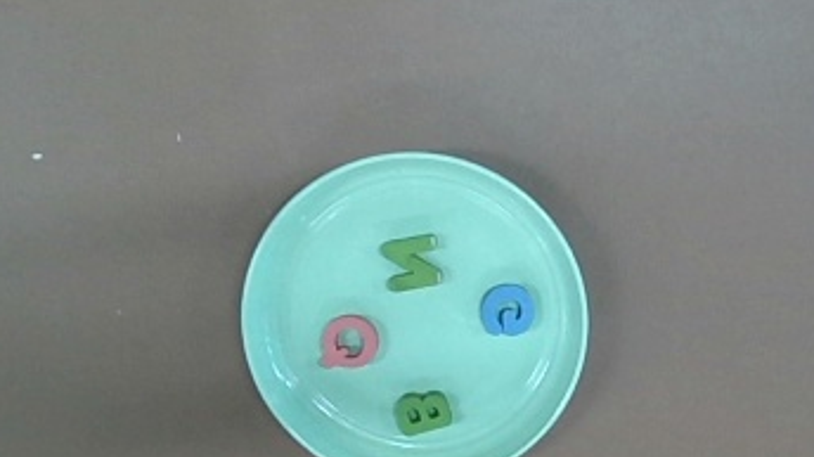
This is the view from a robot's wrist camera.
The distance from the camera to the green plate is 0.54 m.
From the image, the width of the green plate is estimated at 0.20 m.
